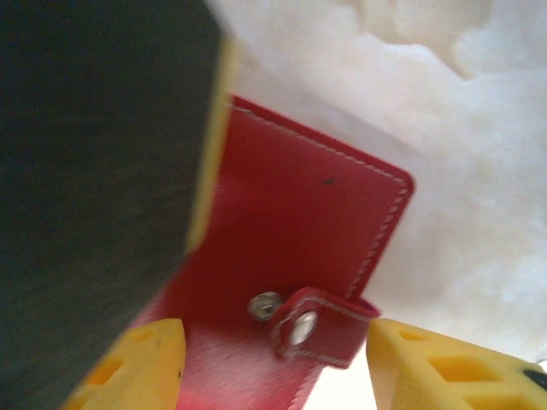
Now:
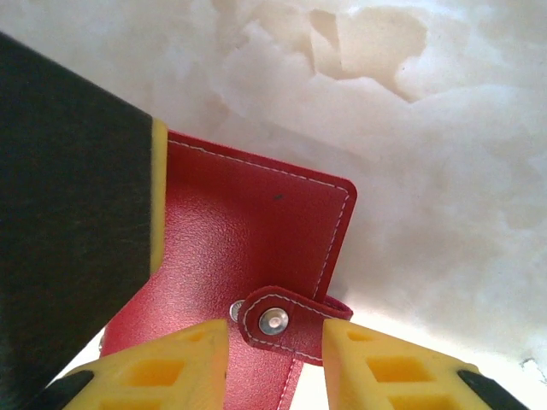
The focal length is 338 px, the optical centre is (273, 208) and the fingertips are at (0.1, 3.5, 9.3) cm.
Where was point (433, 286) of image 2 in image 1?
[459, 282]
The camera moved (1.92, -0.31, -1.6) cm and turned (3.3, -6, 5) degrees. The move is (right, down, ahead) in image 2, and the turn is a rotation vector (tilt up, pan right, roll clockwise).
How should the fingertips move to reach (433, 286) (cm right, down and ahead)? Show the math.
In image 1: (459, 282)
Lens distortion: small
With the camera's turn undone = (459, 282) rotated by (-3.3, 6, -5) degrees = (518, 289)
Disparity in x = 518 - 433 = 85 px
Pixels from centre = 518 - 273 = 245 px
Depth = (focal length * move right - pixels from centre * move ahead) / disparity = (338 * 1.92 - 245 * (-1.6)) / 85 = (648.96 - (-392)) / 85 = 1040.96 / 85 = 12.2 cm
Right of the camera = (x - centre x) * depth / focal length = (433 - 273) * 12.2 / 338 = 5.8 cm
Down from the camera = (y - centre y) * depth / focal length = (286 - 208) * 12.2 / 338 = 2.8 cm
Offset = (right, down, depth) - fingertips = (5.8, 2.8, 12.2) - (0.1, 3.5, 9.3) = (5.7, -0.7, 2.9) cm
Between the fingers? no
